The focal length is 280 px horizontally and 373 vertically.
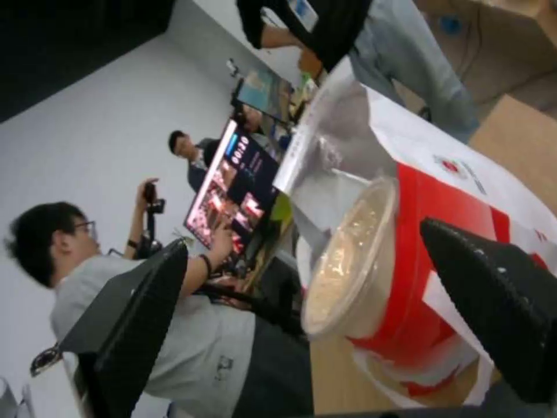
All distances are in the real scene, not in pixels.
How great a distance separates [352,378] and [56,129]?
3500 mm

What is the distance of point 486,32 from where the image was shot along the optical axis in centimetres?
131.5

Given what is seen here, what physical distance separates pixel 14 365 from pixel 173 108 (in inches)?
109.97

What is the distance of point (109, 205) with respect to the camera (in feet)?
9.18

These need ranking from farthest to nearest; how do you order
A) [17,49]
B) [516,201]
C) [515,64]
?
[17,49] > [515,64] > [516,201]

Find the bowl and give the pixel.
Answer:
(347, 261)

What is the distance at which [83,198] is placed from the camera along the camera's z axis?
2.71 meters

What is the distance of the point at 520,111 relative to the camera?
0.49 m

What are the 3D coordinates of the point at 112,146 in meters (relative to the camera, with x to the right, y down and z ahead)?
(-1.903, -0.545, 3.142)

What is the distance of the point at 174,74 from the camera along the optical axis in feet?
14.00

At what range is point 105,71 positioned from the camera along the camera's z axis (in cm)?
363.9

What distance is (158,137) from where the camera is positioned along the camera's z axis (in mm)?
3529

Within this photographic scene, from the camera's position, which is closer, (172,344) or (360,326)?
(360,326)

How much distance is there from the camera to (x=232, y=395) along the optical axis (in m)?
0.90

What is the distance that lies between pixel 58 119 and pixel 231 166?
2.77 m

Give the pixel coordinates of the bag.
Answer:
(447, 209)

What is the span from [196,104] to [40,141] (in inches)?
75.92

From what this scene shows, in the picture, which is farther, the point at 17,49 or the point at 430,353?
the point at 17,49

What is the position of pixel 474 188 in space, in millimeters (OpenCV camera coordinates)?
(228, -20, 337)
